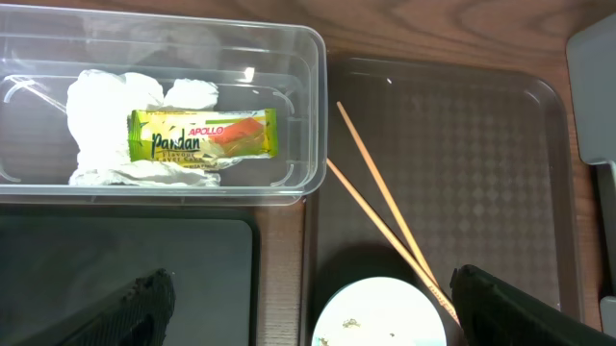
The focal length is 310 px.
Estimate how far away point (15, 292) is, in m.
0.280
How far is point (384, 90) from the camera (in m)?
0.354
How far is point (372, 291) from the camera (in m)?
0.293
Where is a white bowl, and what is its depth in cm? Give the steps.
Location: (379, 312)
Endpoints: (322, 311), (436, 311)
Apparent size = 436 - 322 = 114 px
Real size ≈ 10.3 cm
Depth = focal length × real size / apparent size = 310 × 10.3 / 114 = 28.0 cm
